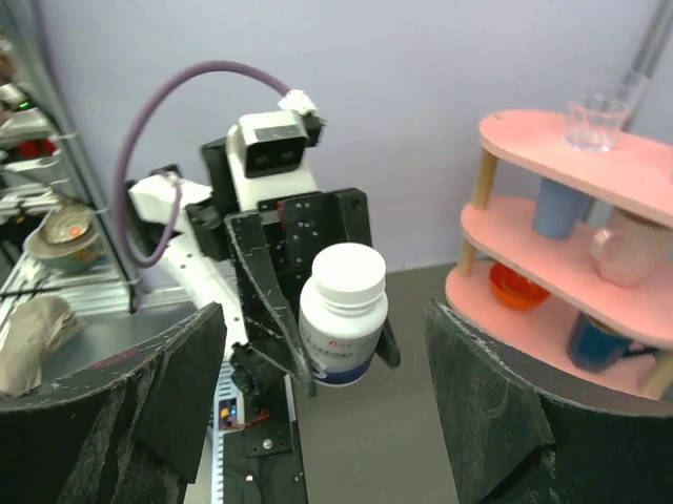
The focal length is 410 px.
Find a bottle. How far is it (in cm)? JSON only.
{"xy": [342, 315], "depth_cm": 21.7}
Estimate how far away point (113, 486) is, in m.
0.071
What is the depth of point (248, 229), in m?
0.264
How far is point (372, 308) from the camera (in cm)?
21.8
